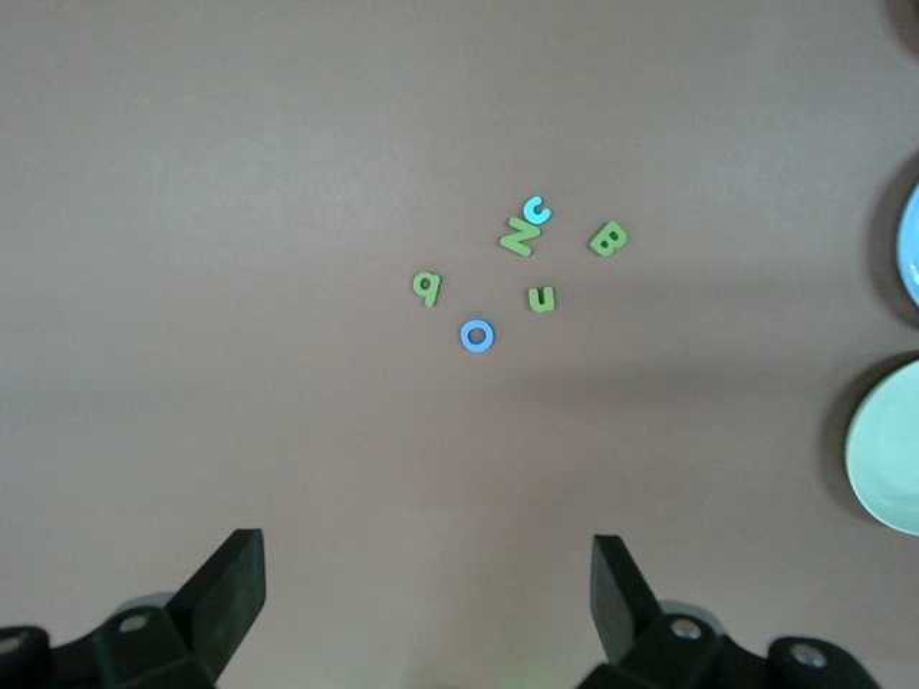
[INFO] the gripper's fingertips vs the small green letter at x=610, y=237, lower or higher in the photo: lower
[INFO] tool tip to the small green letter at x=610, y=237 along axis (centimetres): 39.2
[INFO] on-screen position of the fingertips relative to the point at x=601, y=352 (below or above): below
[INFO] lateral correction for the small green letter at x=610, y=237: right
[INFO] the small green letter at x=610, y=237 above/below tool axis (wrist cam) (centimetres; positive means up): 13.9
